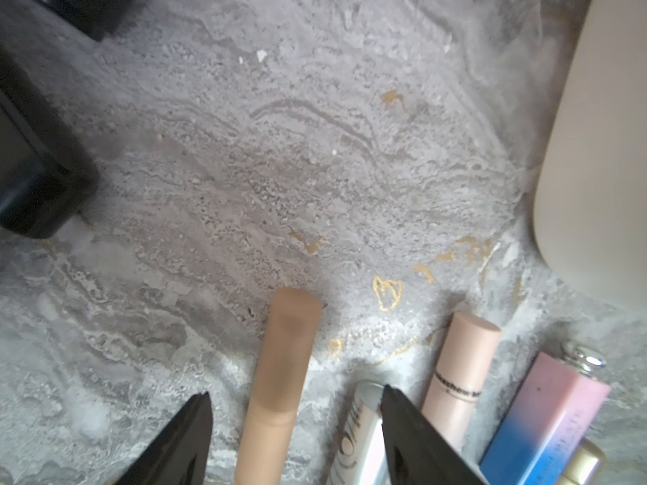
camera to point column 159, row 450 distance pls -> About 6.2 centimetres
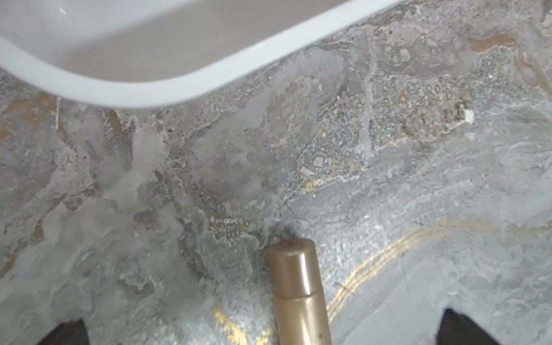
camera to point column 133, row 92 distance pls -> About 8.6 centimetres
